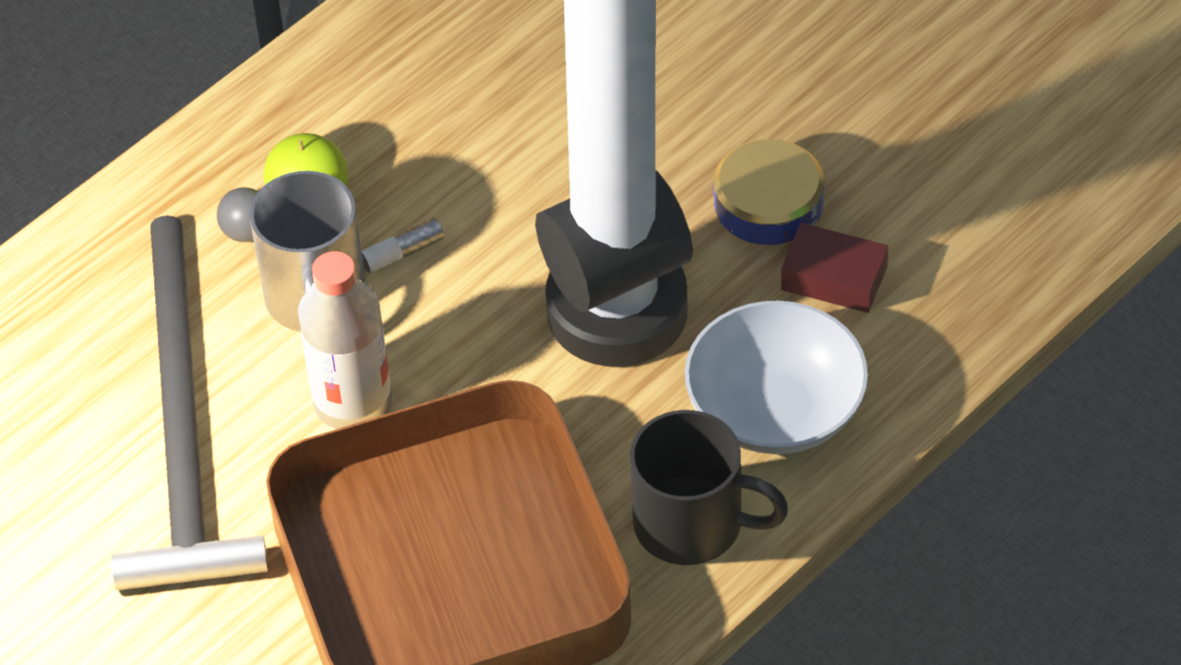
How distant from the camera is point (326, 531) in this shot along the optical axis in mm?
2636

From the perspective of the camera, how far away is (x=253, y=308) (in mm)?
2768

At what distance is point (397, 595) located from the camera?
8.529 feet

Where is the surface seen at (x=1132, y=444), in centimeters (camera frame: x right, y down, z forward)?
(55.5, 11.5, 370.1)

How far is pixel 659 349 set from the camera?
271.7cm

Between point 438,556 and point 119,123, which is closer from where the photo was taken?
point 438,556

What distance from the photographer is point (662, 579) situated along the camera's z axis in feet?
8.54

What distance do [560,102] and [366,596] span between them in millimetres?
489

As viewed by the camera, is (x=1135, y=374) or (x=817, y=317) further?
(x=1135, y=374)

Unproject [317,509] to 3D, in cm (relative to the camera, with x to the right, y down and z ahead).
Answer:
(-20.0, 12.9, 264.8)

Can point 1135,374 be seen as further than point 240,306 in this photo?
Yes

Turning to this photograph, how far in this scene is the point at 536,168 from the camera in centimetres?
284.3

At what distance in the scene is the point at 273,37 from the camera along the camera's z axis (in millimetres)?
3916

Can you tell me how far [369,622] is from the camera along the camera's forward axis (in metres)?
2.59

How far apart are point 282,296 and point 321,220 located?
0.246 ft

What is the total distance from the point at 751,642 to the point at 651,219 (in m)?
1.02

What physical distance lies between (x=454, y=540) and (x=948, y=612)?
1067 mm
